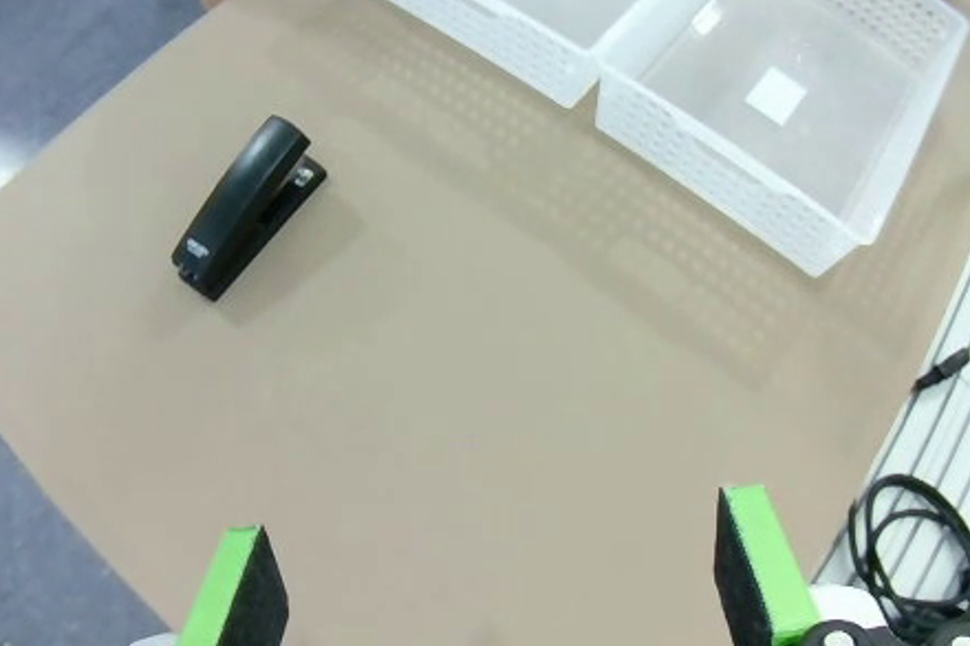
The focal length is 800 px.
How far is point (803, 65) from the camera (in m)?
0.589
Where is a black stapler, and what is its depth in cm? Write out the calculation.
Location: (272, 177)
Edge pixels: (183, 280), (305, 138)
Apparent size = sqrt((305 - 183)**2 + (280 - 138)**2) = 187 px
Real size ~ 11.7 cm
Depth = focal length * real size / apparent size = 800 * 11.7 / 187 = 50.1 cm
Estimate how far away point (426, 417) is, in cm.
47.6
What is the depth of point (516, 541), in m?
0.445
